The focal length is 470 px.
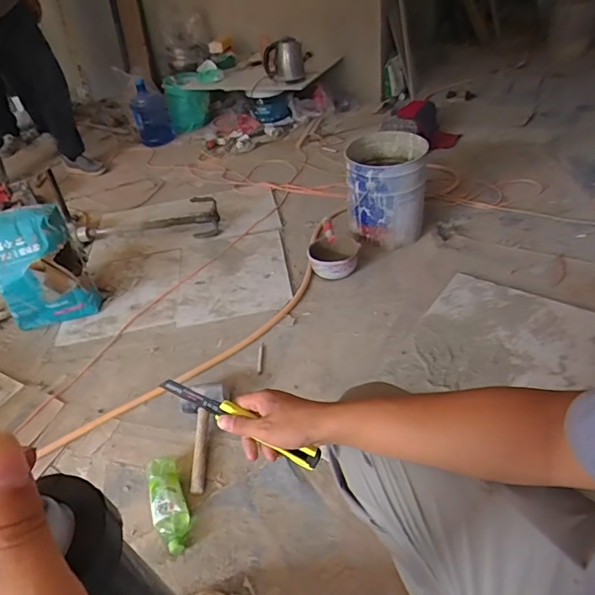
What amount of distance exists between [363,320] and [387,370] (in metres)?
0.212

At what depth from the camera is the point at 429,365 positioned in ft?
4.091

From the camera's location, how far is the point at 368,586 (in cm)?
88.2

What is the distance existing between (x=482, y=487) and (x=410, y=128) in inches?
80.70

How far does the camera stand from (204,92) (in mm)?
2699

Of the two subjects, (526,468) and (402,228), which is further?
(402,228)

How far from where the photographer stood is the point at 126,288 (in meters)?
1.696

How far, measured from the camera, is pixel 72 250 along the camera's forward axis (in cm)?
152.6

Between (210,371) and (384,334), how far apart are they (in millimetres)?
518

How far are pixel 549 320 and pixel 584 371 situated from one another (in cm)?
19.1

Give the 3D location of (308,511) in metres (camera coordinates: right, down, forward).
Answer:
(0.024, 0.455, 0.994)

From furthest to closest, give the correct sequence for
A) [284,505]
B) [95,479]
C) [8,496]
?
[95,479] > [284,505] > [8,496]

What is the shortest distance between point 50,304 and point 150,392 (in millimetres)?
478

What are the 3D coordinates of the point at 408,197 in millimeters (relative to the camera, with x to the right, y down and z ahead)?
(381, -341, 1599)

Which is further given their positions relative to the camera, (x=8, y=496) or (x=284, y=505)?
(x=284, y=505)

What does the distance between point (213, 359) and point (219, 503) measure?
1.410 ft

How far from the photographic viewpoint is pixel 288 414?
1.764ft

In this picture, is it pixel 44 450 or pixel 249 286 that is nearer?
pixel 44 450

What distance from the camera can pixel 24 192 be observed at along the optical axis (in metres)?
2.194

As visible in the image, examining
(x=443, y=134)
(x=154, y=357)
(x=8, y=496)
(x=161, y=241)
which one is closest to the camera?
(x=8, y=496)

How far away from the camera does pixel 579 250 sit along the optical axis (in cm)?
156.5

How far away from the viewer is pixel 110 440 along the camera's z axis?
47.10 inches

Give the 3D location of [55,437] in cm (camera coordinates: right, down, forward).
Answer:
(-62.5, 36.0, 120.4)
